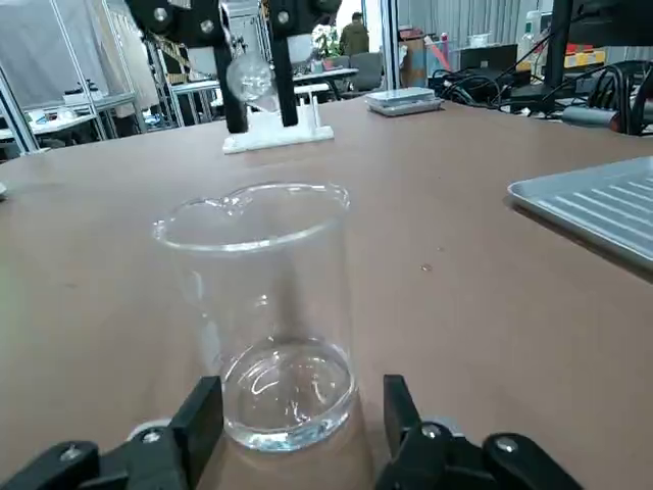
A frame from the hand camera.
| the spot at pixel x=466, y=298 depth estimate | 25 cm |
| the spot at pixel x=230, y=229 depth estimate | 16 cm |
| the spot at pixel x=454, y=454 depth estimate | 10 cm |
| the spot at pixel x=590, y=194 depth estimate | 36 cm |
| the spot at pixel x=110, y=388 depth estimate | 22 cm |
